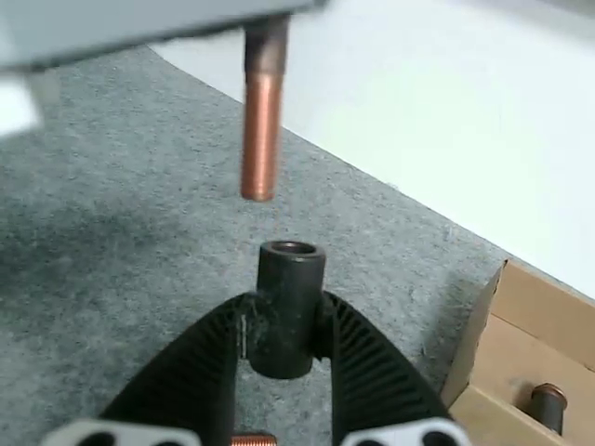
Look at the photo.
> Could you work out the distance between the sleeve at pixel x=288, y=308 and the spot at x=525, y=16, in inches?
~15.2 in
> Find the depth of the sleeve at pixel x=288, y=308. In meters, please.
~0.114 m
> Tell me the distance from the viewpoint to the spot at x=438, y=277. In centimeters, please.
~37.1 cm
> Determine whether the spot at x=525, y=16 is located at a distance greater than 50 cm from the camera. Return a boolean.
false
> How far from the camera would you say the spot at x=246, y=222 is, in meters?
~0.357 m
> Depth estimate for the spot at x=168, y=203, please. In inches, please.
~13.8 in
